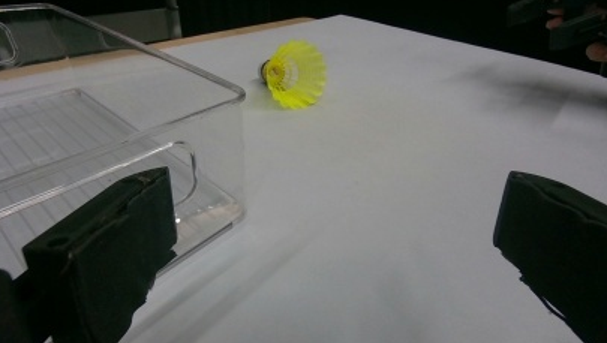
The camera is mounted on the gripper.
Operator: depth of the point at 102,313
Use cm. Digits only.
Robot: 6.1
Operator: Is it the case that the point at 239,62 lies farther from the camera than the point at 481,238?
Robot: Yes
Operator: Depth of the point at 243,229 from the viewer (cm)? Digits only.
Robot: 19.1
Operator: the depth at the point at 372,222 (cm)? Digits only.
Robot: 20.4
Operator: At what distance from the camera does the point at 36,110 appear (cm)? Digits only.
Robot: 27.8
